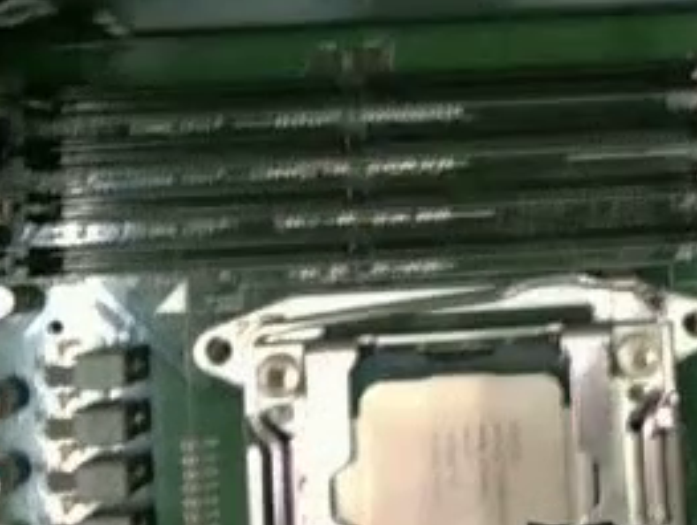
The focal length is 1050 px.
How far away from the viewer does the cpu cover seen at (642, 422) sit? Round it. ~20 centimeters
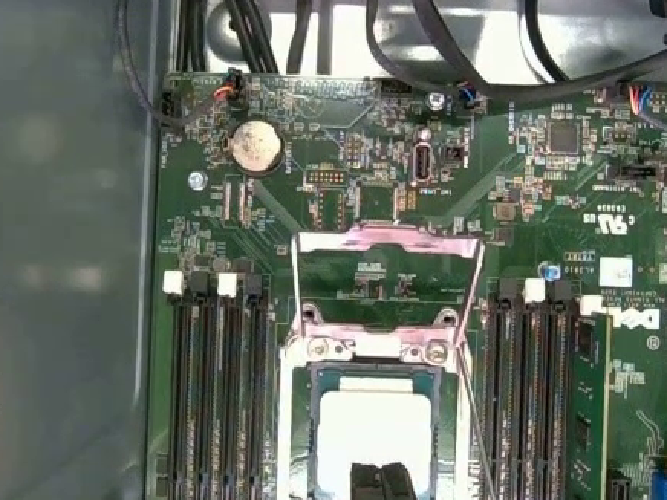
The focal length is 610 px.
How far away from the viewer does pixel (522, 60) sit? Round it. ~25 centimeters
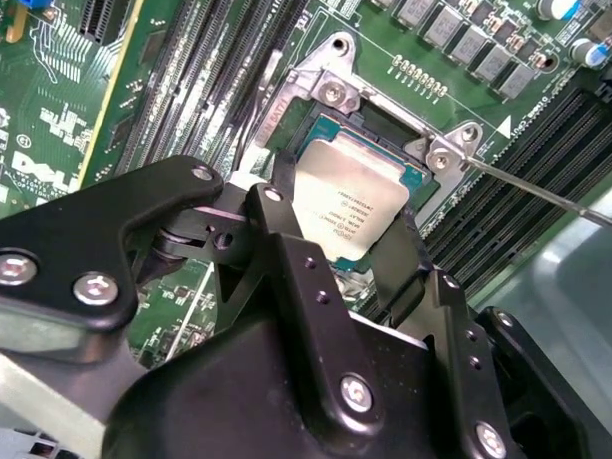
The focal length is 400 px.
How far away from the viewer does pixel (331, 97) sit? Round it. ~13 centimeters
